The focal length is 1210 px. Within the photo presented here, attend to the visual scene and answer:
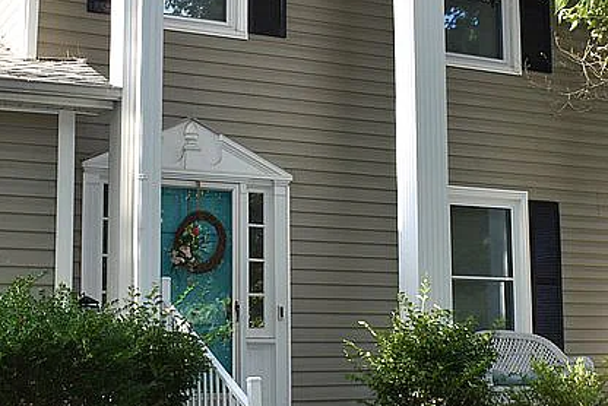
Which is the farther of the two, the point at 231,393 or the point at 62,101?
the point at 62,101

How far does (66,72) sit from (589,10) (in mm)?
3881

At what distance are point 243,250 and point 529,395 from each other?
2624 mm

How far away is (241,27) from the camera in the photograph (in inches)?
405

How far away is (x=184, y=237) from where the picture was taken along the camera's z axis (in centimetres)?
977

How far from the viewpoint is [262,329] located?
10.0 m

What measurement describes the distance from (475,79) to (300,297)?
8.88ft

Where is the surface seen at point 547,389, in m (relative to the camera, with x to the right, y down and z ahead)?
(1.81, 1.39, 8.95)

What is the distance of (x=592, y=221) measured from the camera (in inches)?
459

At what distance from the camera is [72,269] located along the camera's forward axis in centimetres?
891

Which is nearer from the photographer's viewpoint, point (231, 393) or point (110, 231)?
point (231, 393)

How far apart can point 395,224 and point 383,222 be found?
0.49 feet

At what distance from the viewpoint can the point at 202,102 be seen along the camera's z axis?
10.0 meters

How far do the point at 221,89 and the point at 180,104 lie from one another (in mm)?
393

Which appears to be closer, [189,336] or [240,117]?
[189,336]

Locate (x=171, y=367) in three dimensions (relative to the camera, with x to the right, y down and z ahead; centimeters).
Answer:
(-76, 94, 695)

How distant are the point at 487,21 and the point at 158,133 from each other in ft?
13.7

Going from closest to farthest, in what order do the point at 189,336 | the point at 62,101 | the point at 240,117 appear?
1. the point at 189,336
2. the point at 62,101
3. the point at 240,117

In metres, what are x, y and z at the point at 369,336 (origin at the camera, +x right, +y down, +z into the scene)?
(0.56, 1.15, 10.37)

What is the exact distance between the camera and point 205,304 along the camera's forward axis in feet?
32.4

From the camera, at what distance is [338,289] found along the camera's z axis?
1039 cm

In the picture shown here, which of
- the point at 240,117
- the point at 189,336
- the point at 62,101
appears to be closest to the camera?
the point at 189,336

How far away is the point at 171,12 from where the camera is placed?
399 inches
